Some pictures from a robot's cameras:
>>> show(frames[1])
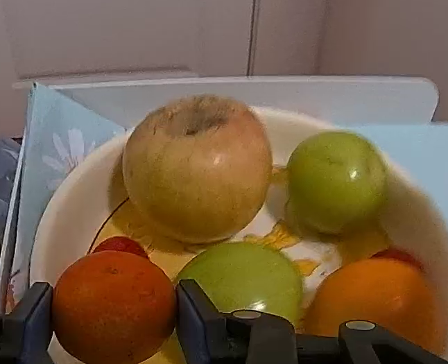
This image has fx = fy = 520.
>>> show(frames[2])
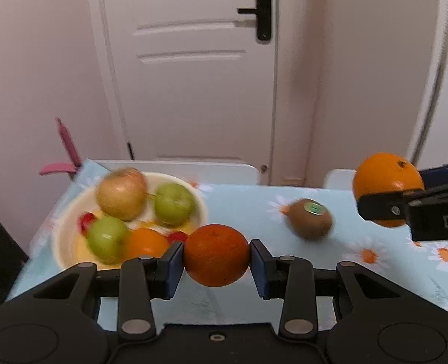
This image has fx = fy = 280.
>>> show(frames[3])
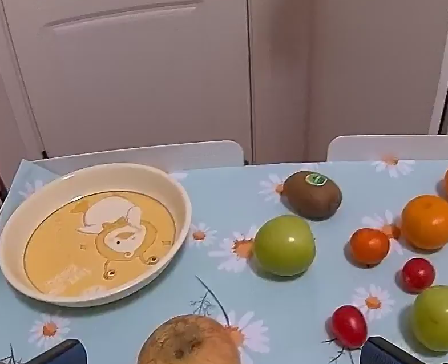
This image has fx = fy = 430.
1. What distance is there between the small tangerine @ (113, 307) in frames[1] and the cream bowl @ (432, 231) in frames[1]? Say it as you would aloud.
One hundred eighty-two millimetres
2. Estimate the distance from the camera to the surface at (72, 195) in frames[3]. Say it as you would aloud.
Four hundred seventy-nine millimetres
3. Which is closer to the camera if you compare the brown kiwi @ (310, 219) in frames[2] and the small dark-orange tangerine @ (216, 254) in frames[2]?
The small dark-orange tangerine
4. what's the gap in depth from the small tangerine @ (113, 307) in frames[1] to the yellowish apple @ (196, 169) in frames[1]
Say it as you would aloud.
Ninety-four millimetres
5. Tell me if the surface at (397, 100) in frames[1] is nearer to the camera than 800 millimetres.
Yes
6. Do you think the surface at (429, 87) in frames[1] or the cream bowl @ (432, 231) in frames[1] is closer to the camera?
The cream bowl @ (432, 231) in frames[1]
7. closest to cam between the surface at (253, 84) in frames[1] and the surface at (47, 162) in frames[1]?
The surface at (47, 162) in frames[1]
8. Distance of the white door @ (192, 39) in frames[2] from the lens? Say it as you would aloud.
One thousand seventy-eight millimetres
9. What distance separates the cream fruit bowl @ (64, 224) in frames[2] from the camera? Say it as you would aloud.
Three hundred twenty-three millimetres
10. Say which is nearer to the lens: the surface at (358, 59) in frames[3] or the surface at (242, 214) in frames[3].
The surface at (242, 214) in frames[3]
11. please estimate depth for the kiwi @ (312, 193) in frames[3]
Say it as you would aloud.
Four hundred twenty-nine millimetres
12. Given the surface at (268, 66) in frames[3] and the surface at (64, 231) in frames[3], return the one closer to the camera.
The surface at (64, 231) in frames[3]
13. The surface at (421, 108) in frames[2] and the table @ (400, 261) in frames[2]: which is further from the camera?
The surface at (421, 108) in frames[2]
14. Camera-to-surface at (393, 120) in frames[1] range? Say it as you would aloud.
Three hundred fifty millimetres
